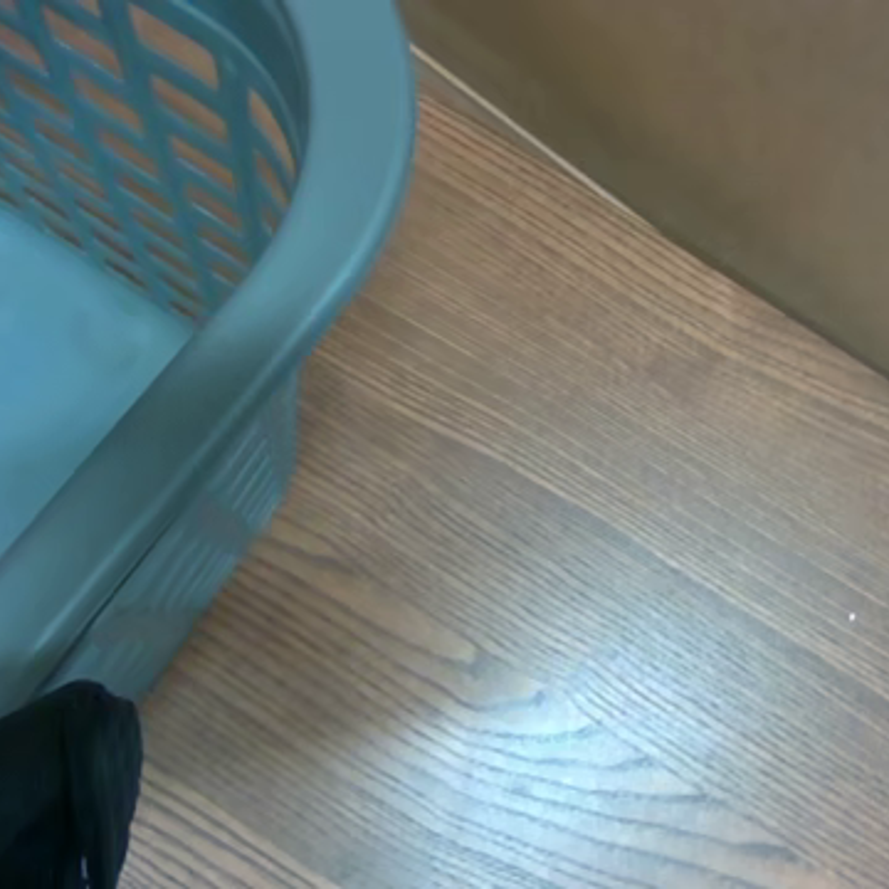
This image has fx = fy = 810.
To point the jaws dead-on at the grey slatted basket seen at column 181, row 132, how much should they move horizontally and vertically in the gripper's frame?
Left 9.8 centimetres, up 5.2 centimetres.

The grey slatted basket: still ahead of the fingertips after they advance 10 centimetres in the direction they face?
Yes.

